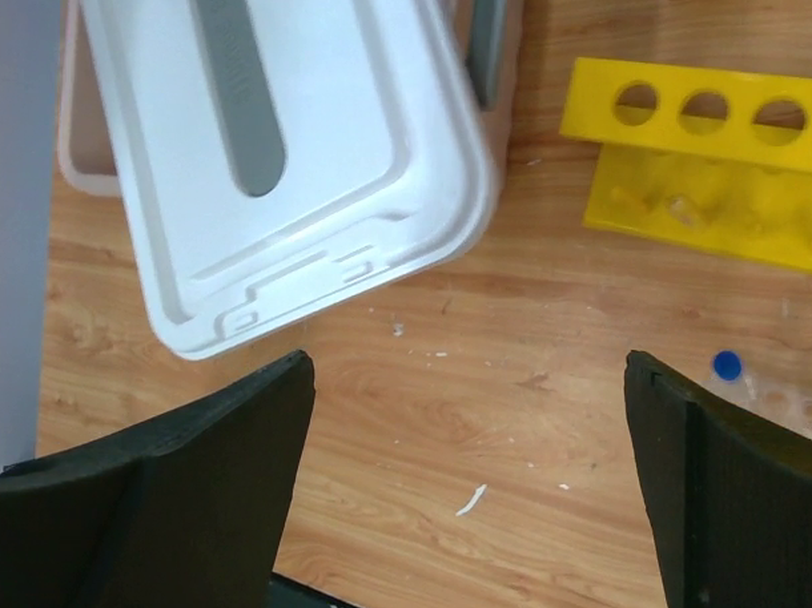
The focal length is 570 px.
Q: Sideways distance, fingertips to the lid located at (x=306, y=165)?
A: Left 8.0 centimeters.
Q: What is the projected distance from the fingertips to the lid located at (x=306, y=165) along the approach direction?
A: 13.3 centimeters.
